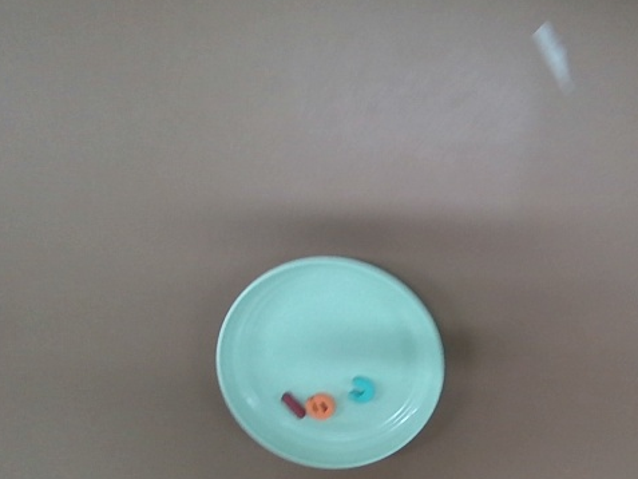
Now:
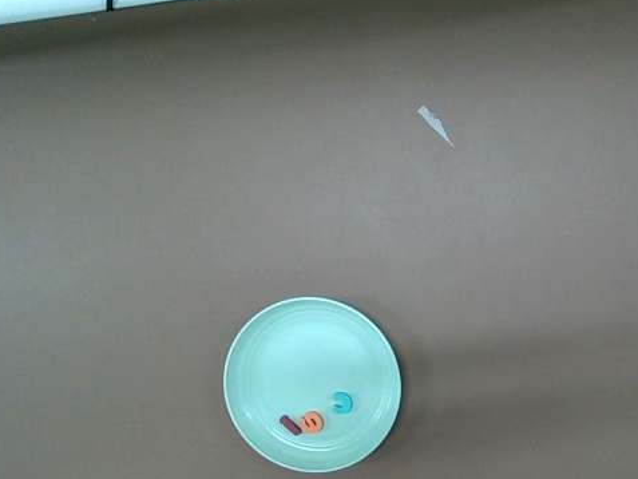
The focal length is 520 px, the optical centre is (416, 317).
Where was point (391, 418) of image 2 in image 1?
[423, 418]
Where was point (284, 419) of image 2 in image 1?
[286, 397]
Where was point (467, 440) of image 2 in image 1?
[500, 451]
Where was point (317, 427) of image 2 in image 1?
[327, 413]
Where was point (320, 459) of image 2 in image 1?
[325, 451]
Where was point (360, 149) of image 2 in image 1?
[445, 68]
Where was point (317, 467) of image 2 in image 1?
[320, 460]
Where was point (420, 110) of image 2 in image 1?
[540, 30]
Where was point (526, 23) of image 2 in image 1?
out of view
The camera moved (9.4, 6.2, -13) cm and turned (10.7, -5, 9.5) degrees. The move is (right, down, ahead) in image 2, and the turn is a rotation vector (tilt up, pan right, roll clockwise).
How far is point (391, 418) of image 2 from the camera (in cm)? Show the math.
Same point in image 1: (423, 418)
Lens distortion: small
With the camera's turn undone = (423, 418) rotated by (-10.7, 5, -9.5) degrees = (496, 518)
Shift in x = 496 - 391 = 105 px
Pixels from centre = 496 - 416 = 80 px
Depth = (focal length · move right - pixels from centre · move ahead) / shift = (520 · 9.4 - 80 · (-13)) / 105 = (4888 - (-1040)) / 105 = 5928 / 105 = 56.5 cm
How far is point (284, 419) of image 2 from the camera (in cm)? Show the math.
Same point in image 1: (286, 397)
Lens distortion: small
With the camera's turn undone = (286, 397) rotated by (-10.7, 5, -9.5) degrees = (351, 516)
Shift in y = 516 - 419 = 97 px
Pixels from centre = 516 - 317 = 199 px
Depth = (focal length · move down - pixels from centre · move ahead) / shift = (520 · 6.2 - 199 · (-13)) / 97 = (3224 - (-2587)) / 97 = 5811 / 97 = 59.9 cm
